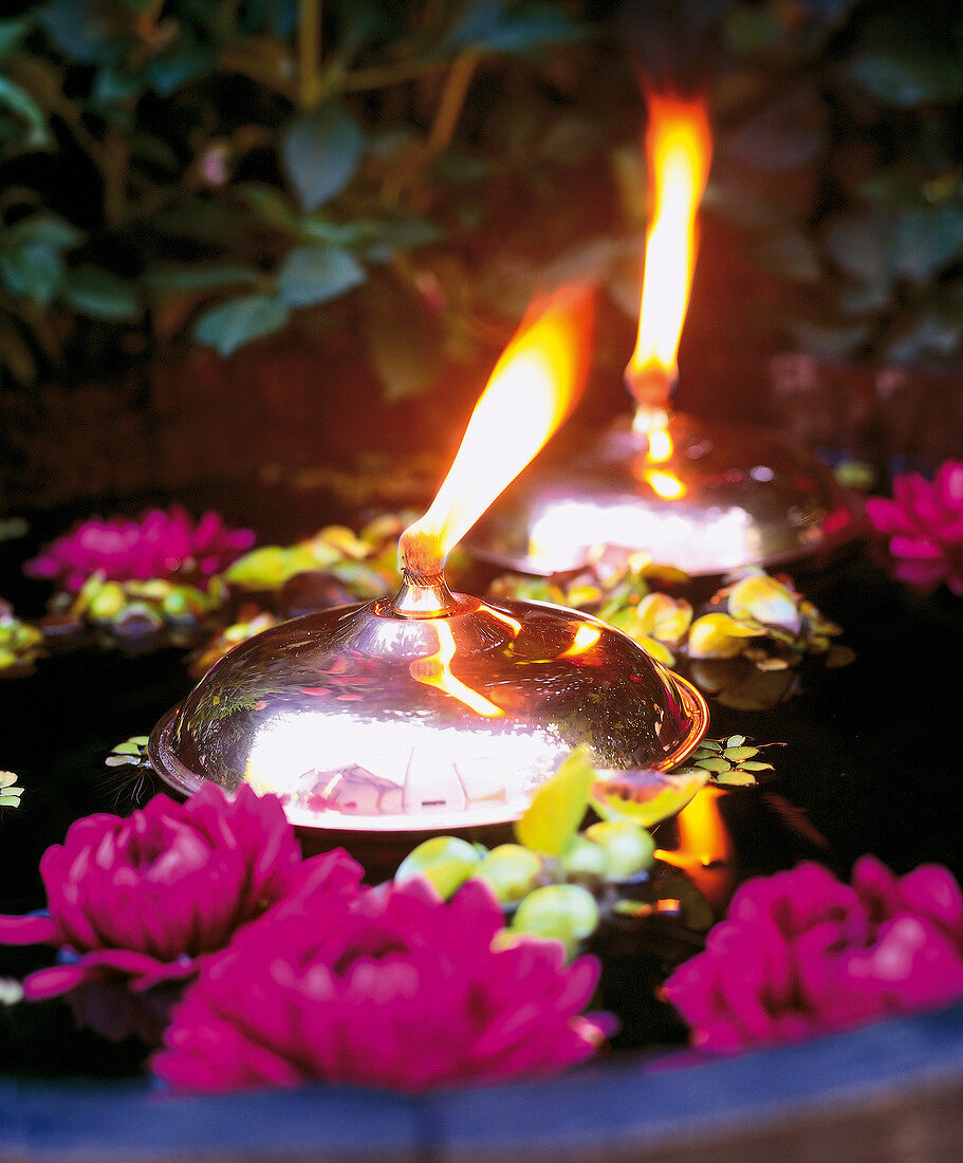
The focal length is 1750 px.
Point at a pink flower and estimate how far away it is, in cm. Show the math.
Pixel: (383, 998)
Edge pixels: (173, 1015), (595, 980)
Span in pixels = √((595 - 173)² + (1015 - 980)²) = 423 px
Physical span ≈ 9.2 cm
Distance = focal length · physical span / span in pixels = 1750 · 9.2 / 423 = 38.1 cm
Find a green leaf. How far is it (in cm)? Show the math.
Pixel: (402, 339)
Edge pixels: (383, 279), (418, 393)
Span in pixels = √((418 - 383)² + (393 - 279)²) = 119 px
Physical span ≈ 6.0 cm
Distance = focal length · physical span / span in pixels = 1750 · 6.0 / 119 = 88.2 cm
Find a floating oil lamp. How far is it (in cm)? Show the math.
Pixel: (438, 661)
Edge pixels: (289, 810), (587, 345)
Span in pixels = √((587 - 289)² + (810 - 345)²) = 552 px
Physical span ≈ 15.3 cm
Distance = focal length · physical span / span in pixels = 1750 · 15.3 / 552 = 48.5 cm
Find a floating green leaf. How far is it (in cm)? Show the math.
Pixel: (557, 806)
Edge pixels: (533, 850), (588, 753)
Span in pixels = √((588 - 533)² + (850 - 753)²) = 112 px
Physical span ≈ 2.7 cm
Distance = focal length · physical span / span in pixels = 1750 · 2.7 / 112 = 42.2 cm
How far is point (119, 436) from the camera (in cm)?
85.6
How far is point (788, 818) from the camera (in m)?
0.476
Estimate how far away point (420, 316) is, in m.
0.895
